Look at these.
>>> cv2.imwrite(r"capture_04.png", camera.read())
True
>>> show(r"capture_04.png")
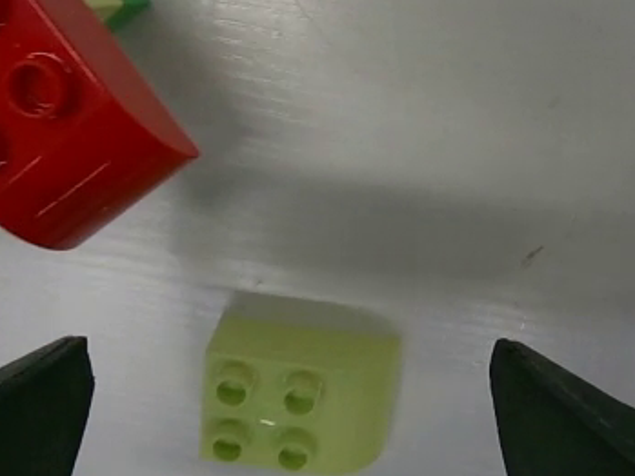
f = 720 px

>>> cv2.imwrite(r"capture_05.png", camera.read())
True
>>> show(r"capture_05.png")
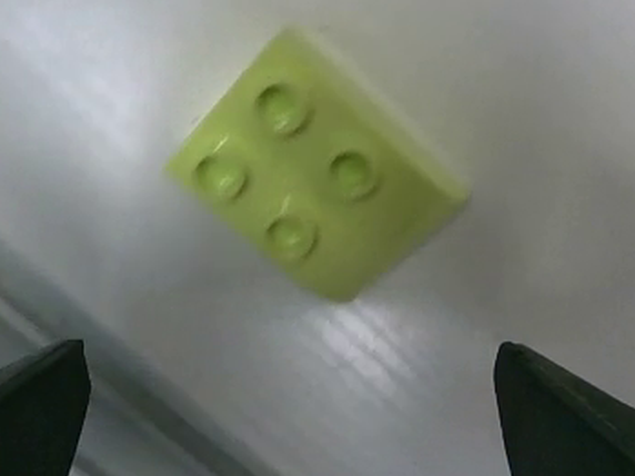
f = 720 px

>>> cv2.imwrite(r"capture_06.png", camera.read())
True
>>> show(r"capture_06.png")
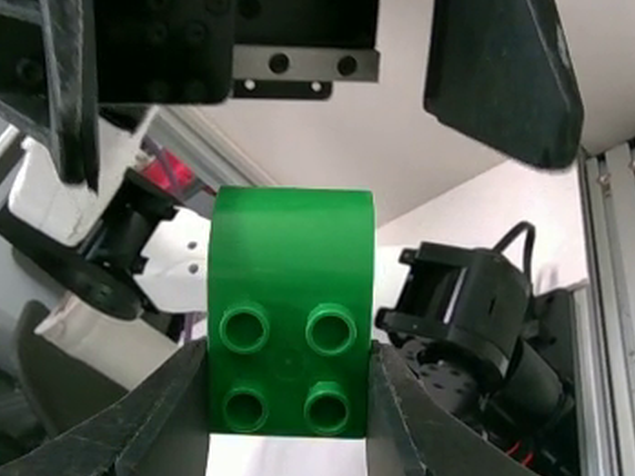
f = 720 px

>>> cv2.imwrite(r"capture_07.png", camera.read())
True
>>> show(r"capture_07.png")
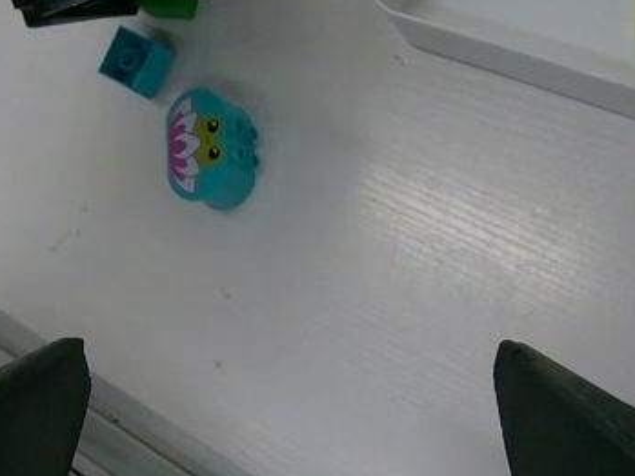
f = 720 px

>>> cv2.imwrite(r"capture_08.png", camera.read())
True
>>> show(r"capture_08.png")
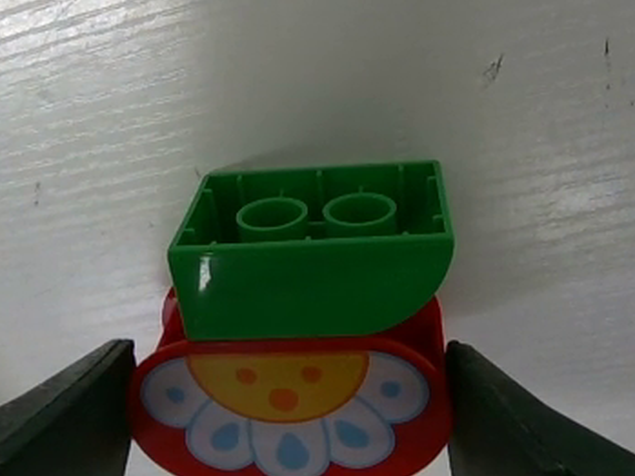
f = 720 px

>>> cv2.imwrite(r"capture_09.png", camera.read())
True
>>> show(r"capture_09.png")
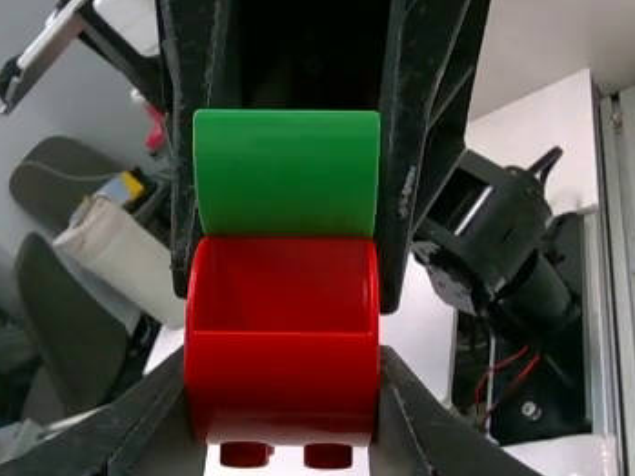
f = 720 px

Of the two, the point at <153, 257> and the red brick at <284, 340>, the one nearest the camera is the red brick at <284, 340>.
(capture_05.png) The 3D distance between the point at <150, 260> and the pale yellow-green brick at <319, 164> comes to 2.0 inches.
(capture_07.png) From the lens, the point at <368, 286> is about 14.7 inches away.
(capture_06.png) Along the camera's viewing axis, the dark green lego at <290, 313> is 5.2 inches out.
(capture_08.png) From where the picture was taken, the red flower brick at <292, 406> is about 5.2 inches away.
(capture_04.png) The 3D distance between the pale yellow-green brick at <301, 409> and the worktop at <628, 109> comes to 4.0 inches.
